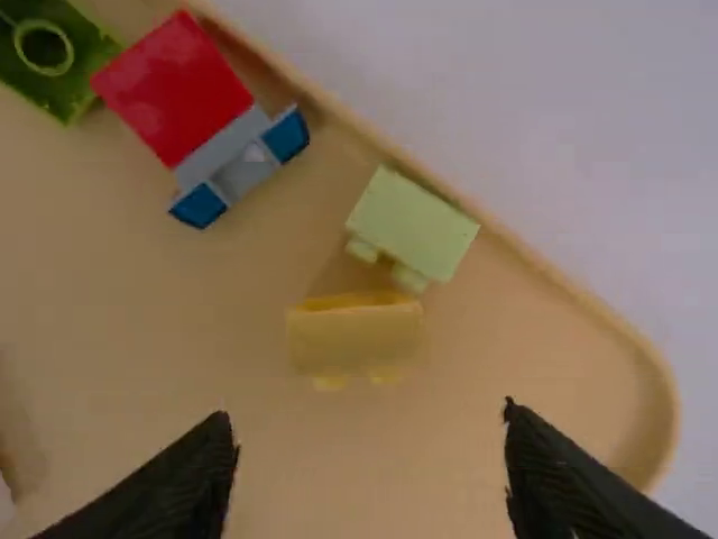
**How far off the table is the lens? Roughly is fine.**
6 inches

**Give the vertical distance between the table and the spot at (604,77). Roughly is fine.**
0 inches

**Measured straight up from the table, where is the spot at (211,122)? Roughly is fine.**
1 inch

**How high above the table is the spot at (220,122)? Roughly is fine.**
1 inch

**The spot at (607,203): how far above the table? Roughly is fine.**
0 inches

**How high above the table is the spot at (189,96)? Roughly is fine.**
1 inch

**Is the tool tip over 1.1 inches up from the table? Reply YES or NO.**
YES

